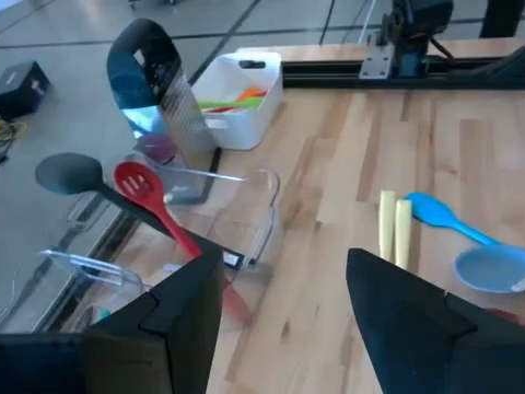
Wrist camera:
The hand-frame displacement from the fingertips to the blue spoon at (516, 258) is 26.3 centimeters to the right, 12.7 centimeters down and 22.7 centimeters forward.
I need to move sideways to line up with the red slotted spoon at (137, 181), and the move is 17.3 centimeters to the left.
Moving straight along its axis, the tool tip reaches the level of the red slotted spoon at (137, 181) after 37.4 centimeters.
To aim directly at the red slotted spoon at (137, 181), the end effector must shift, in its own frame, down.
